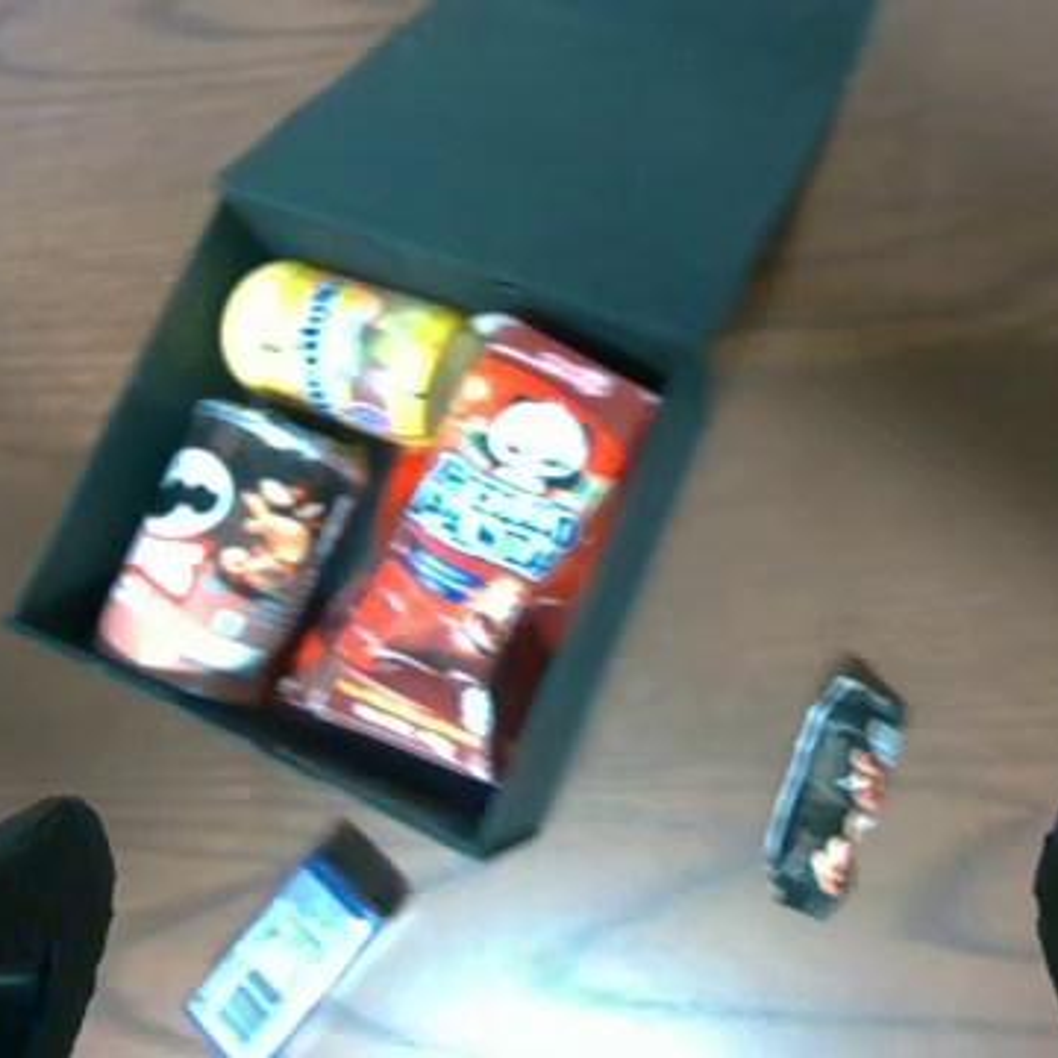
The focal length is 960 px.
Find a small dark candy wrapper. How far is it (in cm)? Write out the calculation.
Location: (850, 745)
Edges: (789, 770), (879, 804)
Span in pixels = √((879 − 789)² + (804 − 770)²) = 96 px
Physical span ≈ 3.4 cm
Depth = focal length × physical span / span in pixels = 960 × 3.4 / 96 = 34.0 cm
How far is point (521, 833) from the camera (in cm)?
34.1
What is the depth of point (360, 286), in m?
0.365
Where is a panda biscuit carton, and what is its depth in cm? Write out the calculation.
Location: (418, 680)
Edges: (386, 739), (578, 355)
Span in pixels = √((578 − 386)² + (739 − 355)²) = 429 px
Physical span ≈ 13.7 cm
Depth = focal length × physical span / span in pixels = 960 × 13.7 / 429 = 30.7 cm
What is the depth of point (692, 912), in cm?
35.4
